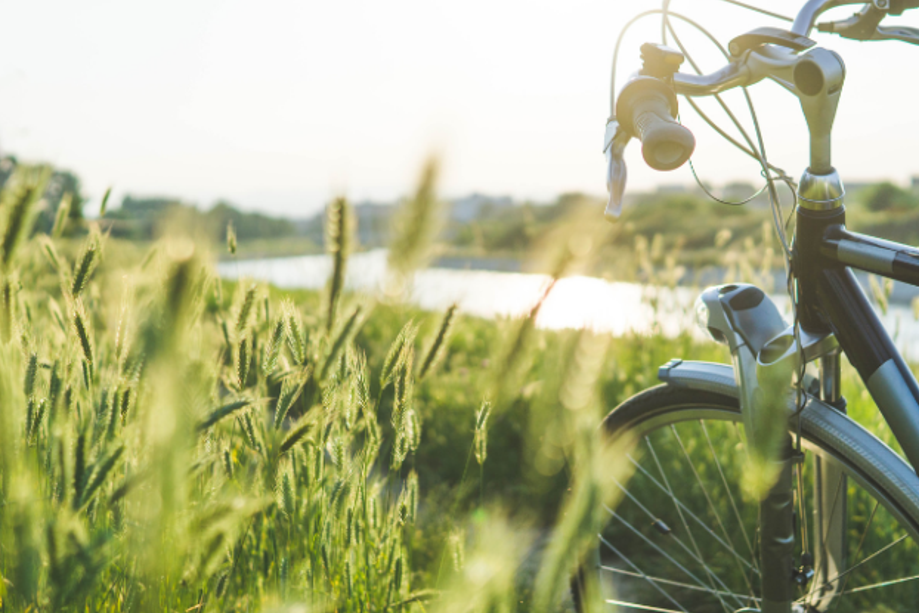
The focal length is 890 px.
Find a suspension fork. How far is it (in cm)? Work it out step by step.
Location: (829, 498)
Opposite edges: (823, 610), (835, 350)
Span in the image = sqrt((835 - 823)^2 + (610 - 350)^2) = 260 px
True span ≈ 32.8 cm
Distance from the camera = focal length * true span / span in the image = 890 * 32.8 / 260 = 112.3 cm
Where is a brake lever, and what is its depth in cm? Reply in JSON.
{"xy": [875, 31], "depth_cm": 93.4}
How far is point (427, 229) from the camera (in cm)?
80.9
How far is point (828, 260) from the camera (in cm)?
96.6
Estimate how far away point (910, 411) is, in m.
0.920
